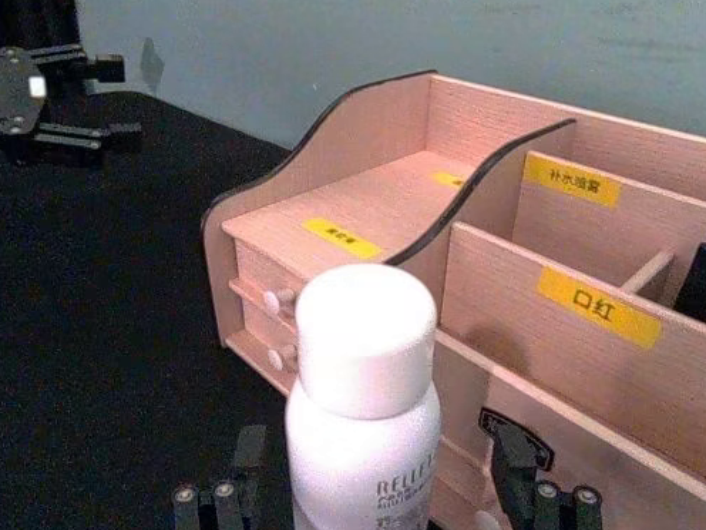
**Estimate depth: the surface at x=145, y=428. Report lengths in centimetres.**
The camera is separated from the surface at x=145, y=428 by 28.8 cm.

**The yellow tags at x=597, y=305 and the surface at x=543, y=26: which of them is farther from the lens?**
Of the yellow tags at x=597, y=305 and the surface at x=543, y=26, the more remote from the camera is the surface at x=543, y=26.

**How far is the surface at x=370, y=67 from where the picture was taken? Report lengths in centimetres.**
The distance between the lens and the surface at x=370, y=67 is 51.6 cm.

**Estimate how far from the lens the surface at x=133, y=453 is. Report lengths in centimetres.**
From the viewpoint of this photo, the surface at x=133, y=453 is 27.4 cm away.

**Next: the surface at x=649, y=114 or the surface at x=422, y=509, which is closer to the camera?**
Measured from the camera, the closer of the surface at x=649, y=114 and the surface at x=422, y=509 is the surface at x=422, y=509.

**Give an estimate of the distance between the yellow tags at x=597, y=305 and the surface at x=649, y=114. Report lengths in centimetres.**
The actual distance between the yellow tags at x=597, y=305 and the surface at x=649, y=114 is close to 21.1 cm.

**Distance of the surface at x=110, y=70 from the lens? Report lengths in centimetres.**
From the lens, the surface at x=110, y=70 is about 38.6 cm away.

